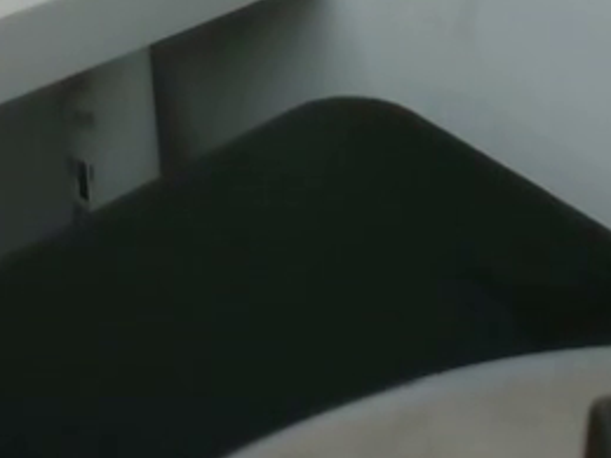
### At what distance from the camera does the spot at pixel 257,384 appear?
approx. 33 cm

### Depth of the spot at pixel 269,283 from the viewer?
approx. 35 cm

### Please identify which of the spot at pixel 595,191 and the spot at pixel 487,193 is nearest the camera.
the spot at pixel 487,193

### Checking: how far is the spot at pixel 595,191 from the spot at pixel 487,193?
approx. 10 cm

